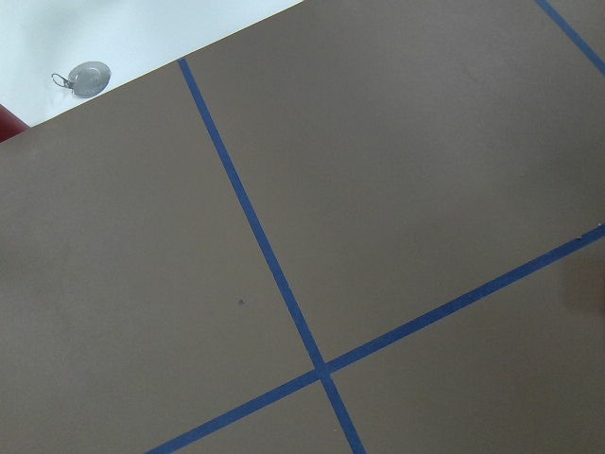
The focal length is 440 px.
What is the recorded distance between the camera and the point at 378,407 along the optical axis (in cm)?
38.6

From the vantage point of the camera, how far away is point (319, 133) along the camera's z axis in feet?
1.580

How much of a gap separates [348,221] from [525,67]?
26.0cm

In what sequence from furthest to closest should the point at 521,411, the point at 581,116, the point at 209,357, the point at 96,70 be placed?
the point at 96,70
the point at 581,116
the point at 209,357
the point at 521,411

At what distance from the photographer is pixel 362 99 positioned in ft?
1.604

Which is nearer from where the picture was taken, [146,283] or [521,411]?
[521,411]

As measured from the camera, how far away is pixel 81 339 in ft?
1.444

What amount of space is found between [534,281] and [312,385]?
225 millimetres

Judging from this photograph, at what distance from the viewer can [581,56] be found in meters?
0.472

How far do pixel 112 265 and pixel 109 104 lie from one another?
0.669 feet

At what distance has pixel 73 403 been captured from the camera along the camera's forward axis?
42.1 cm

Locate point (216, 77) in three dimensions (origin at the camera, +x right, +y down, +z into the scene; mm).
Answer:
(-102, -181, 524)

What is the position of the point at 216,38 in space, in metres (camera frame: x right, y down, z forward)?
(-0.115, -0.255, 0.587)

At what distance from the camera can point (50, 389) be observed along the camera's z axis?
16.84 inches

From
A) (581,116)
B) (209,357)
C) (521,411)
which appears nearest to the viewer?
(521,411)

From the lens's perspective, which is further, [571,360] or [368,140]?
[368,140]

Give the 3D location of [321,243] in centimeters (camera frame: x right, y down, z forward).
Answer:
(1.9, 1.5, 44.1)

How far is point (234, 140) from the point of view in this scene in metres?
0.492

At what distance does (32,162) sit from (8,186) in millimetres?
39

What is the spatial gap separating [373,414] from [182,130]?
1.189 feet

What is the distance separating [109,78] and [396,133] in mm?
394

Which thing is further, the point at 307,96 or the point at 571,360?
the point at 307,96

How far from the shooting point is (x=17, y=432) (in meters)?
0.418
